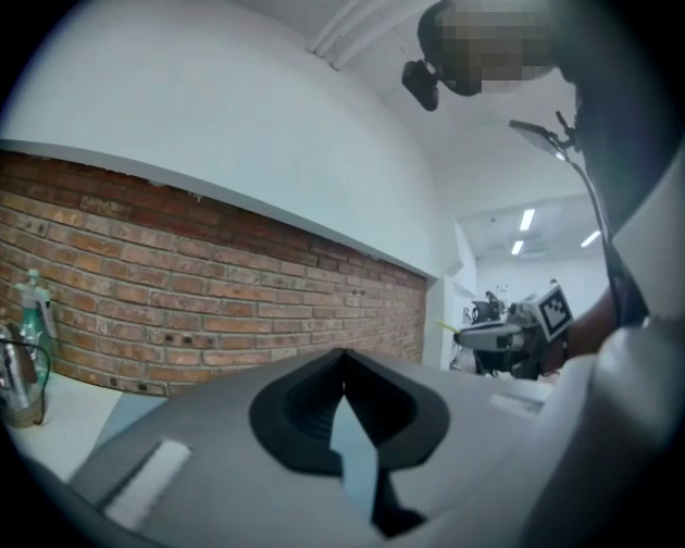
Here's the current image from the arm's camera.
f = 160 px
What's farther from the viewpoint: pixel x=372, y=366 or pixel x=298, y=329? pixel x=298, y=329
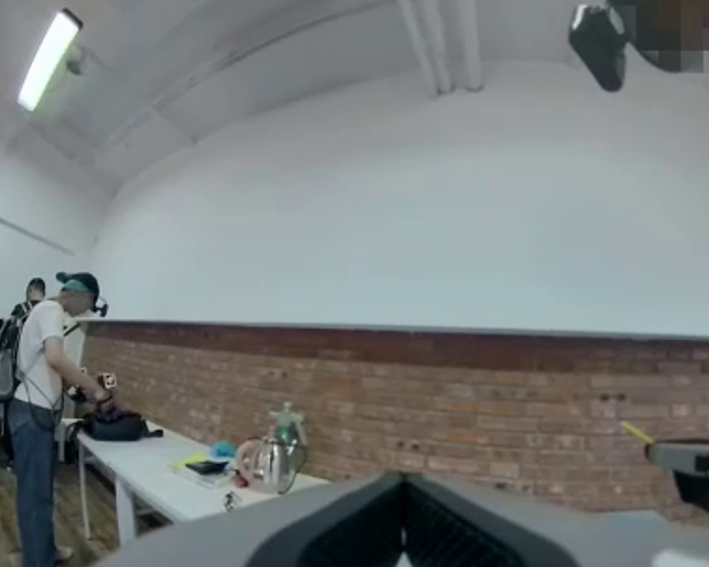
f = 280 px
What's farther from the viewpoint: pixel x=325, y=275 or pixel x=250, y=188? pixel x=250, y=188
